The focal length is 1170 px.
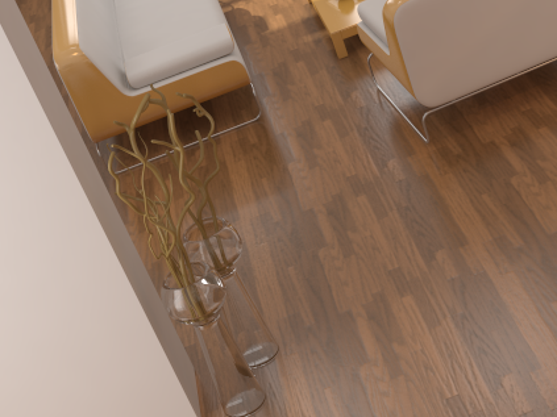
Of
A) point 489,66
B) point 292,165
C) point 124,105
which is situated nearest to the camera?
point 489,66

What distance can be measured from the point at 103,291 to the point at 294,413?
0.73 meters

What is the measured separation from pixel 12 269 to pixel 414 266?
148cm

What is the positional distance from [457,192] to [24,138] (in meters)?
1.89

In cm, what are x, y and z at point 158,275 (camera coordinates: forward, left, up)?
(480, 49, -28)

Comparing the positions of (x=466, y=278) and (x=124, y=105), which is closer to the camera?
(x=466, y=278)

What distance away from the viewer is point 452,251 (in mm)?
4231

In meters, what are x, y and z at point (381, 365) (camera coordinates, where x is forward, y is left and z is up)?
(3.82, -0.34, -0.52)

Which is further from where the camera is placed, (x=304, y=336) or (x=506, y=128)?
(x=506, y=128)

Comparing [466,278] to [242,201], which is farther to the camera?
[242,201]

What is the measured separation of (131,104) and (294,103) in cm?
80

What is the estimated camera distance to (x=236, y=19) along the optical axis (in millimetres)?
7093

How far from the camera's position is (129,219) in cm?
532

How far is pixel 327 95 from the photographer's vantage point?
18.8 ft

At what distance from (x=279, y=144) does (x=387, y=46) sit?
2.37ft

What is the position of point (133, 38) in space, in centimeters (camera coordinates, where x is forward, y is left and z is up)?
(623, 75, 89)

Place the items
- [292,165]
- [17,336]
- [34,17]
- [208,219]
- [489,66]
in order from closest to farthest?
[17,336]
[208,219]
[489,66]
[292,165]
[34,17]

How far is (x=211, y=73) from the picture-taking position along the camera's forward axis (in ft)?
18.4

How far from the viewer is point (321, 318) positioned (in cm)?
415

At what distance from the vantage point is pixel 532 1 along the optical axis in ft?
15.6

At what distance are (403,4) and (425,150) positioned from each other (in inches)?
25.6

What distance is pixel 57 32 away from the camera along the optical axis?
575cm

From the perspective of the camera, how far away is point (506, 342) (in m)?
3.69
